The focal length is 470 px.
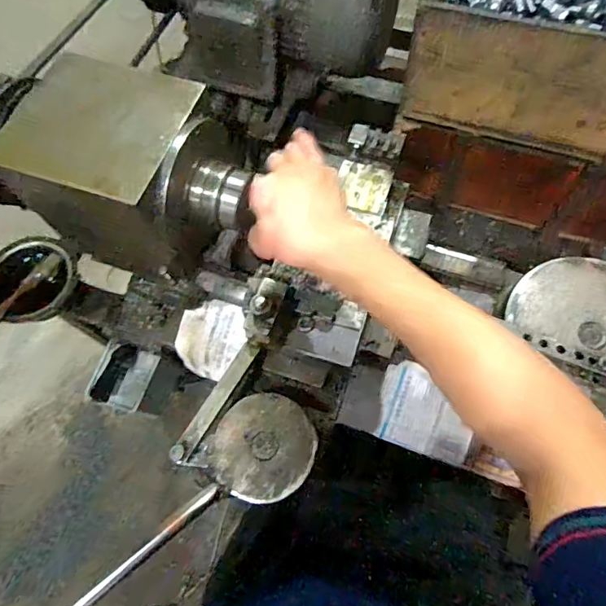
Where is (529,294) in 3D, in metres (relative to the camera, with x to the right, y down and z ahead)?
(0.261, -0.010, 0.528)

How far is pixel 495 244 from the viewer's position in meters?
0.714

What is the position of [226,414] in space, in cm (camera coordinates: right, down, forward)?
(-7.6, 11.1, 47.5)

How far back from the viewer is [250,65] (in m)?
0.641

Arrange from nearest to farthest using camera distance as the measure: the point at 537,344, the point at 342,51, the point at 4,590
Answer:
the point at 537,344 < the point at 342,51 < the point at 4,590

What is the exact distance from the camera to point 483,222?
710mm

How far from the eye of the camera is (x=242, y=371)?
0.486 metres

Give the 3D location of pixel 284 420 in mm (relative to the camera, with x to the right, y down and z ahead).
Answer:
(-18, 116, 468)

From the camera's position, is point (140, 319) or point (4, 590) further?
point (4, 590)

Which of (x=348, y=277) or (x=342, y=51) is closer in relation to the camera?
(x=348, y=277)

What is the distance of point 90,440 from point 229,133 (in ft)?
3.384

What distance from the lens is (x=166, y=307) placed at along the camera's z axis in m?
0.714

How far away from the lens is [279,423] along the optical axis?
0.468 meters

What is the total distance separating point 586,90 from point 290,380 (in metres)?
0.449

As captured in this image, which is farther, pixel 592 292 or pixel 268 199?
pixel 592 292

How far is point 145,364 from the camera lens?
732 millimetres

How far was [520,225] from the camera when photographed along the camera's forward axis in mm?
689

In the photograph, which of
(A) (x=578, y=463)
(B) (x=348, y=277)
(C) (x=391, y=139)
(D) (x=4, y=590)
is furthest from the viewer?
(D) (x=4, y=590)

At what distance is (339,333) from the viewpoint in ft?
1.541

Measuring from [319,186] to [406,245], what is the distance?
23.0 centimetres

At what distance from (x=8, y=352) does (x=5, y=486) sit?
1.315ft

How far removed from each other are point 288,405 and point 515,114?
427mm

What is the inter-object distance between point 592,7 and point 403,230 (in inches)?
11.77
